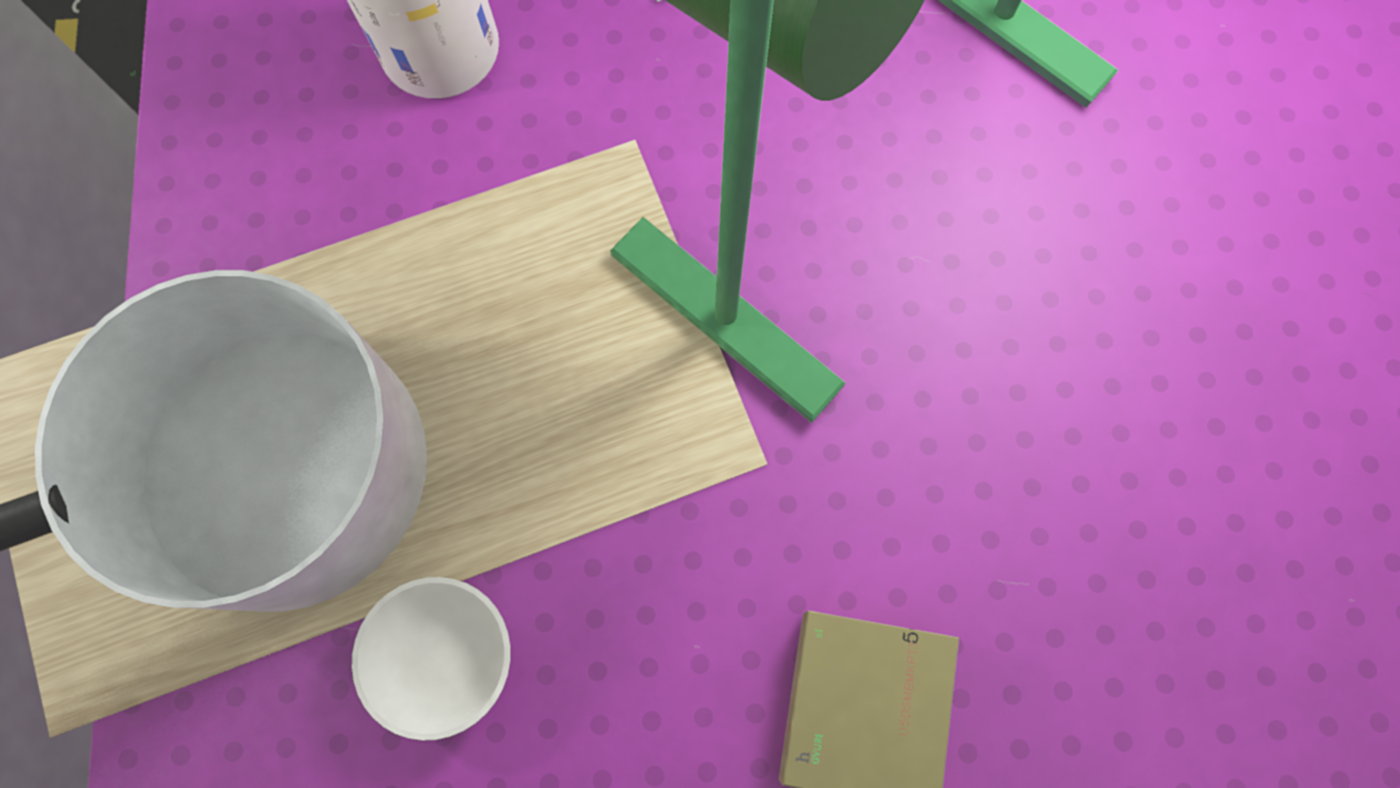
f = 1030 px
Measure how far the bowl at 431,658 and the box at 868,706 are from each other. Answer in cm.
23.9 cm
Width of the bowl greater than 3 cm?
yep
Give me the range from the camera to the box. Answer in cm.
53.9 cm
